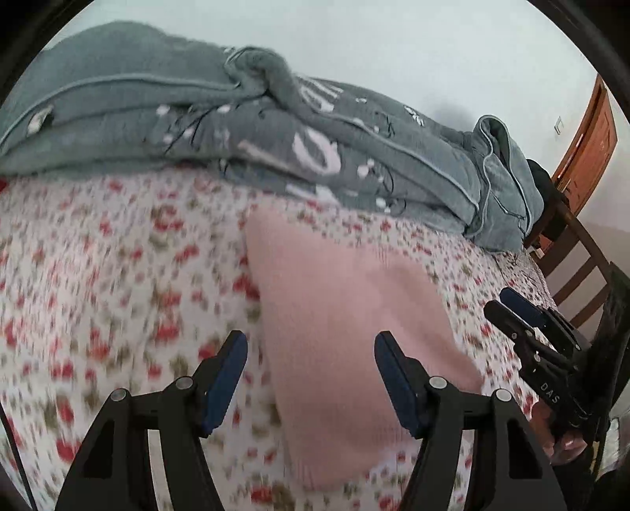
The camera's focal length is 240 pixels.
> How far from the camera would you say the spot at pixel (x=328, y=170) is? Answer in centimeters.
38.4
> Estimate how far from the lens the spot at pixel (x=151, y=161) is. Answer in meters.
0.319
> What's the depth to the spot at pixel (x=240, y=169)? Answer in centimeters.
36.9
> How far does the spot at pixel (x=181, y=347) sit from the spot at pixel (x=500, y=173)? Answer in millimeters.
754
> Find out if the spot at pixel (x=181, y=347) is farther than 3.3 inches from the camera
yep
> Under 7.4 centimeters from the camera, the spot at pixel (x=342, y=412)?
nope
